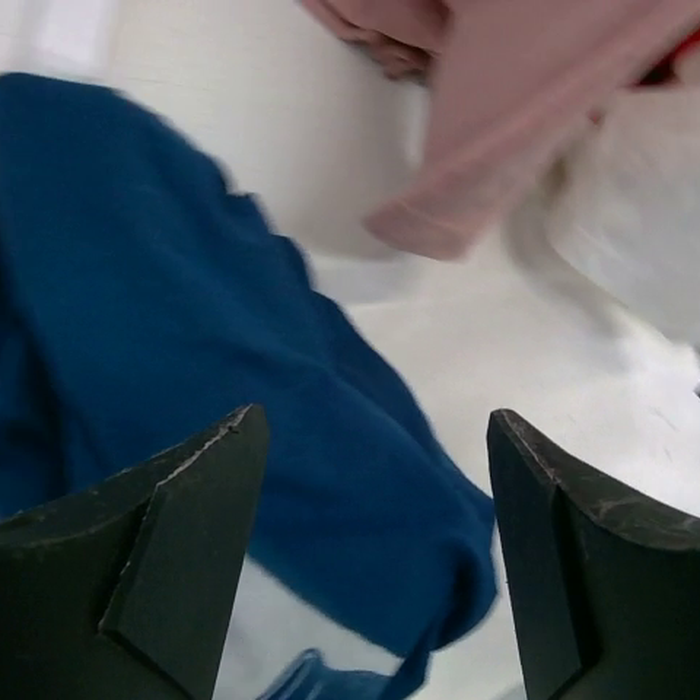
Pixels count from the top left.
<question>What's the along-axis gap between the gripper tips and the dusty-pink garment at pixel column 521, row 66 in centimetres?</question>
<answer>22.1</answer>
<question>How far to the side of the end effector does the dusty-pink garment lie in centimetres? Positive means right.</question>
<answer>6.9</answer>
